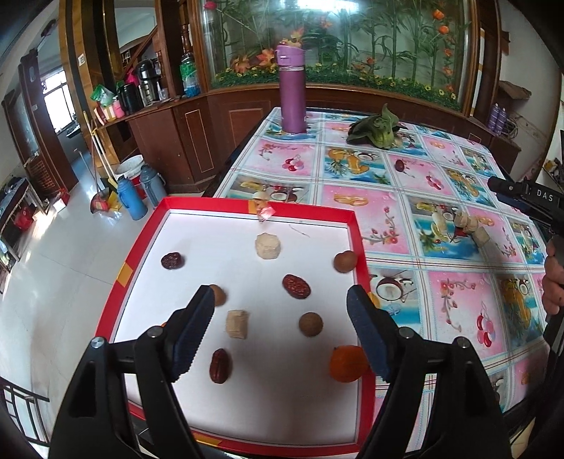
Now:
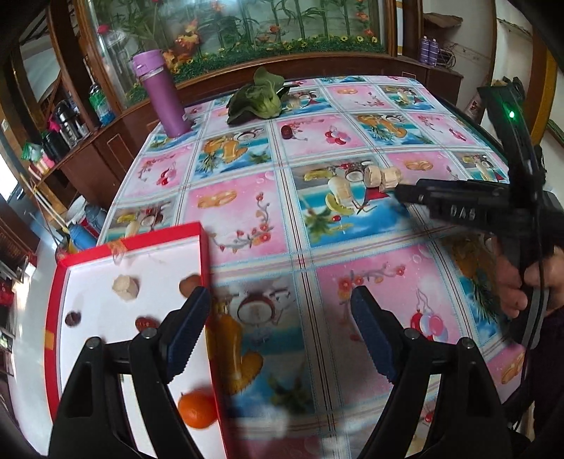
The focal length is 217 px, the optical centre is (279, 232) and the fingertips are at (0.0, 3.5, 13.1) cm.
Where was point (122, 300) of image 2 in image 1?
[258, 256]
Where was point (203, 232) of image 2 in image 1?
[355, 221]
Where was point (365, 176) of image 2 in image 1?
[455, 217]
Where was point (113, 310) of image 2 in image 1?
[244, 263]
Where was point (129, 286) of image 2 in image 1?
[277, 245]
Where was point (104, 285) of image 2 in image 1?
[226, 238]
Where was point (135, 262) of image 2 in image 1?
[273, 226]
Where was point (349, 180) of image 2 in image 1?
[445, 217]
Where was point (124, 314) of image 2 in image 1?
[260, 269]
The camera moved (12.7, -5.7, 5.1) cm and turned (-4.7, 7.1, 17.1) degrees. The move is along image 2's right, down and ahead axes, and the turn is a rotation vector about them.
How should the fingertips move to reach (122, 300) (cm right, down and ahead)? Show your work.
Match in image 1: (258, 256)
Lens distortion: too large to triangulate
Depth ≈ 18.8 cm
Right of the camera ≈ -17.7 cm
Down from the camera ≈ 7.6 cm
From the fingertips = (right, down, depth) − fingertips = (-17.7, 7.6, 18.8) − (0.0, 3.5, 13.1) = (-17.7, 4.1, 5.7) cm
If I closed now, would that point be between the fingertips? no
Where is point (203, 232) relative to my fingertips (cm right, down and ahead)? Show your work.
Match in image 1: (355, 221)
Lens distortion: small
With the camera's turn undone = (355, 221) rotated by (4.7, -7.1, -17.1) degrees = (318, 186)
Shift in x = 318 − 203 = 115 px
Pixels from centre = 318 − 279 = 39 px
Depth = (focal length × move right − pixels from centre × move ahead) / shift = (217 × 12.7 − 39 × 5.1) / 115 = (2755.9 − 198.9) / 115 = 2557 / 115 = 22.2 cm
Right of the camera ≈ -8.2 cm
Down from the camera ≈ 0.0 cm
From the fingertips = (right, down, depth) − fingertips = (-8.2, 0.0, 22.2) − (0.0, 3.5, 13.1) = (-8.2, -3.5, 9.1) cm
If I closed now, would that point be between the fingertips? no
